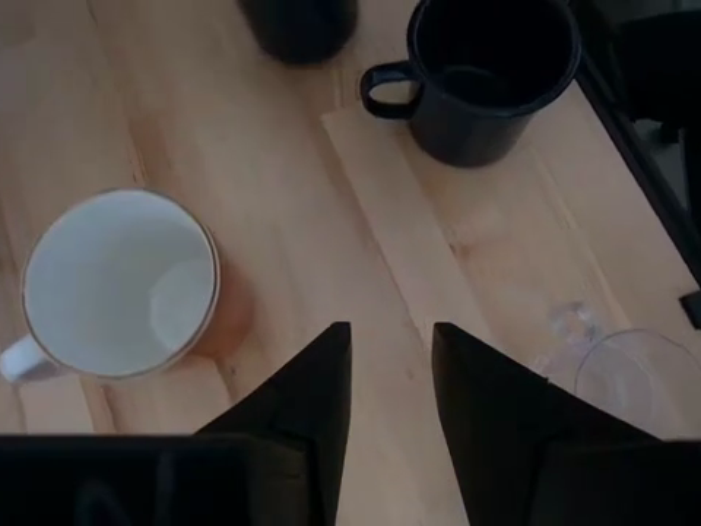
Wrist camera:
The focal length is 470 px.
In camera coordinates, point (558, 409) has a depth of 2.6 inches.
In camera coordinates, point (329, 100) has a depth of 14.6 inches.
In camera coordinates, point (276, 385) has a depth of 2.9 inches.
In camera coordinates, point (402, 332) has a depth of 12.9 inches.
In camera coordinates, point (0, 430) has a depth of 12.6 inches.
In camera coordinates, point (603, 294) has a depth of 13.1 inches.
